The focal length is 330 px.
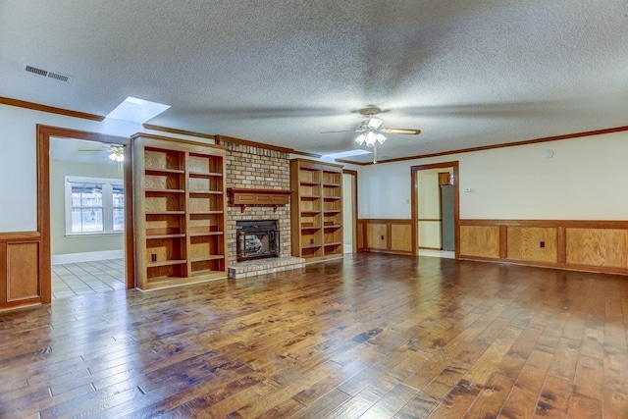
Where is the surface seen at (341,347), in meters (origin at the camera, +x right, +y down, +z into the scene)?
(0.22, 1.10, 2.60)

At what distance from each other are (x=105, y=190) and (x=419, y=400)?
870 centimetres

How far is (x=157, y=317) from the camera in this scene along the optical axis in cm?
341

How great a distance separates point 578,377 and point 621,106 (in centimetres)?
391

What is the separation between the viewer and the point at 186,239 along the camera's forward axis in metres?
5.00

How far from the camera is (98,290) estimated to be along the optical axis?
4.68m

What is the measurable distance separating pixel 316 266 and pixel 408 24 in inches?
192

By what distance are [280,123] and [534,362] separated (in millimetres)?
4028

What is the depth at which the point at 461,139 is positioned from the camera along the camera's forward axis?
609cm

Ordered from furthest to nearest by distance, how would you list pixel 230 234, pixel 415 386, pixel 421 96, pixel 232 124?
pixel 230 234, pixel 232 124, pixel 421 96, pixel 415 386

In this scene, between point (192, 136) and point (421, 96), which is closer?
point (421, 96)

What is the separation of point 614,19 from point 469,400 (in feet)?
8.92

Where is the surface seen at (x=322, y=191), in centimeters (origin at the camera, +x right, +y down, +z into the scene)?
(18, -39, 723)

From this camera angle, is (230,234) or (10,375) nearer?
(10,375)

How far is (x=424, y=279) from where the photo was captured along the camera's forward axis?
16.9 feet

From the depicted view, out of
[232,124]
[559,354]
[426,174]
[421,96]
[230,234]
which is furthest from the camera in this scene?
[426,174]

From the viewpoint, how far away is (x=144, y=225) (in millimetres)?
4648

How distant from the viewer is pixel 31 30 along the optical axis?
237cm

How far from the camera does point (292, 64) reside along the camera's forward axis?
292 cm

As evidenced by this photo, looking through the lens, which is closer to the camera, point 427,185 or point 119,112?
point 119,112

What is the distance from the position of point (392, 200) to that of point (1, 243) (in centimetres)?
731

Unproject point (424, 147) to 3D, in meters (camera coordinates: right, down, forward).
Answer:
(2.30, -1.29, 6.80)

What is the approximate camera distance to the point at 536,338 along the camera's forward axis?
9.02 feet
